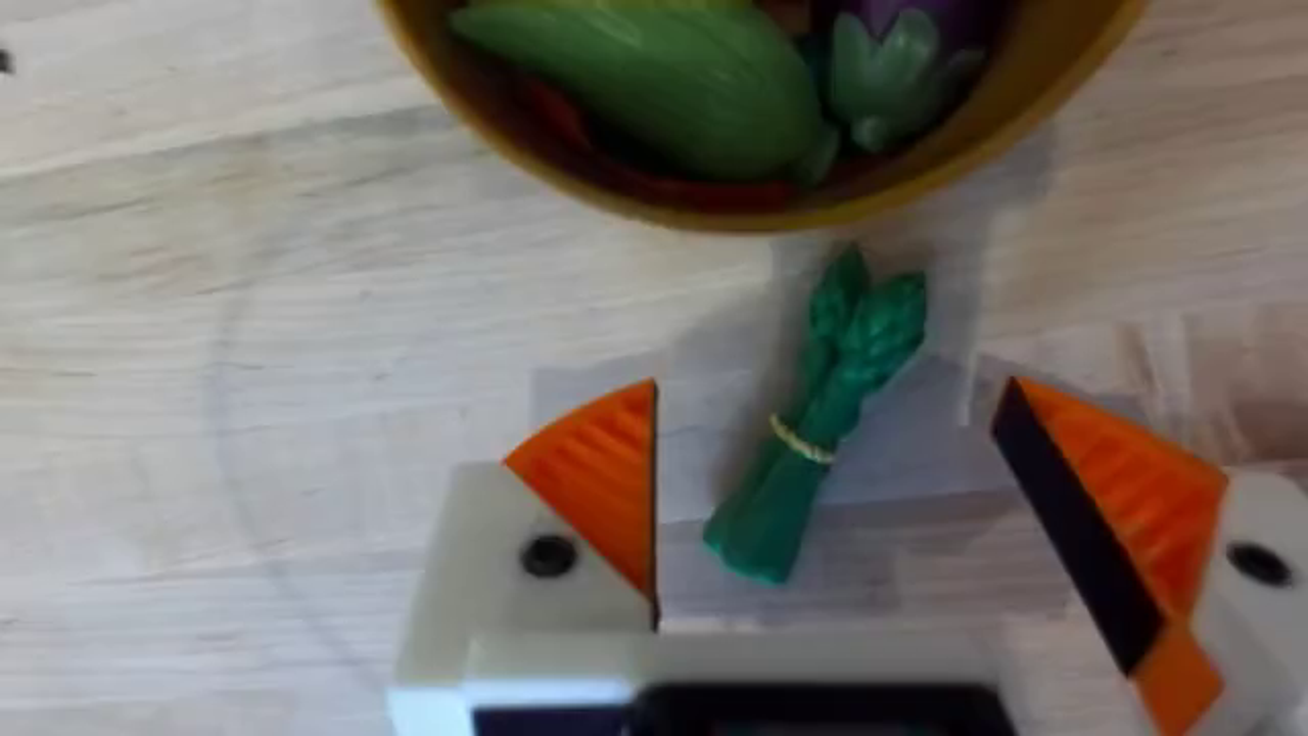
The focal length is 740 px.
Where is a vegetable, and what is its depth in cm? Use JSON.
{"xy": [812, 418], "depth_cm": 20.1}
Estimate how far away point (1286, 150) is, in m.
0.201
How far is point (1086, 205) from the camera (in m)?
0.208
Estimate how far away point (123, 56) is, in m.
0.232
